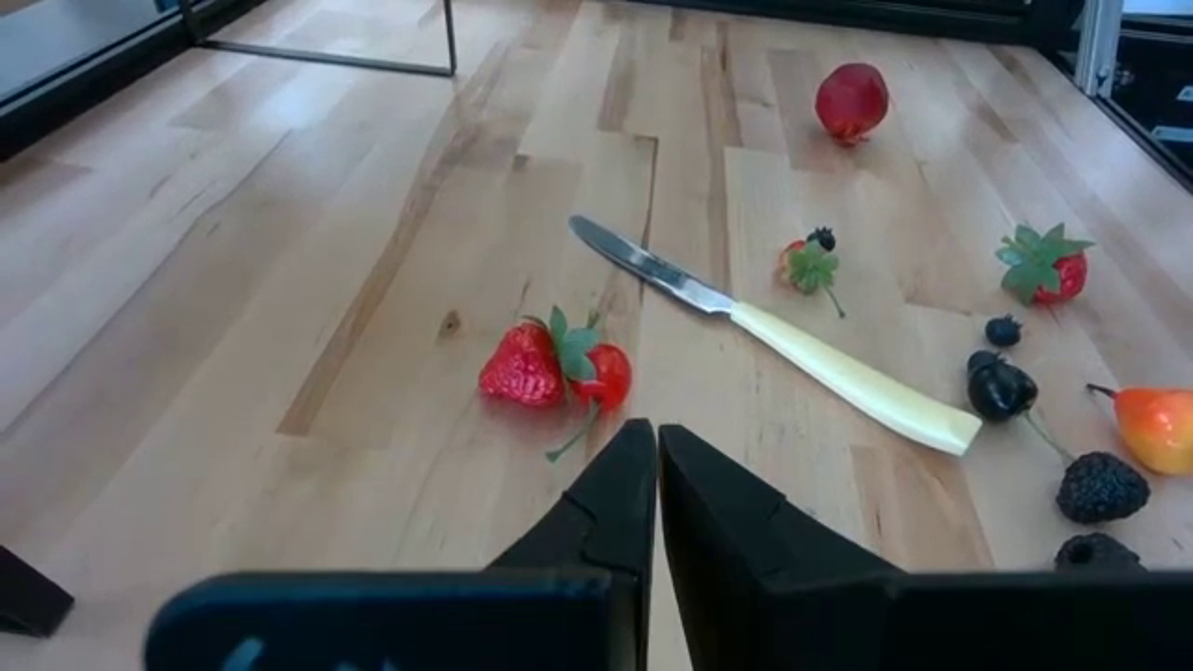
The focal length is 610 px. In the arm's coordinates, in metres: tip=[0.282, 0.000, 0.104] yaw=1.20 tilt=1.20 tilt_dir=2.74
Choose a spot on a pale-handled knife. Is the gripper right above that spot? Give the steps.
Pale-handled knife: at (925, 420)
Spot straight below the gripper: (607, 666)
Gap right in the picture ≈ 0.124 m
Gap up in the picture ≈ 0.088 m
Picture right, in the arm's axes = (cos(yaw), sin(yaw)) = (cos(1.20), sin(1.20)) = (0.362, 0.932)
Picture up, in the arm's axes = (-sin(yaw), cos(yaw)) = (-0.932, 0.362)
Move = gap right × picture right + gap up × picture up = 0.124 × (0.362, 0.932) + 0.088 × (-0.932, 0.362) = (-0.037, 0.147) m
New position = tip + move = (0.282, 0.000) + (-0.037, 0.147) = (0.245, 0.147) m
Distance to move = √((-0.037)² + 0.147²) = 0.152 m
Lined up (within 0.02 m)? 0.152 ≥ 0.02, so no
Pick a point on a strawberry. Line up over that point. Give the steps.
Strawberry: at (1046, 258)
Spot straight below the gripper: (607, 666)
Gap right in the picture ≈ 0.216 m
Gap up in the picture ≈ 0.183 m
Picture right, in the arm's axes = (cos(yaw), sin(yaw)) = (cos(1.20), sin(1.20)) = (0.362, 0.932)
Picture up, in the arm's axes = (-sin(yaw), cos(yaw)) = (-0.932, 0.362)
Move = gap right × picture right + gap up × picture up = 0.216 × (0.362, 0.932) + 0.183 × (-0.932, 0.362) = (-0.092, 0.268) m
New position = tip + move = (0.282, 0.000) + (-0.092, 0.268) = (0.190, 0.268) m
Distance to move = √((-0.092)² + 0.268²) = 0.283 m
Already lined up (within 0.02 m)? 0.283 ≥ 0.02, so no
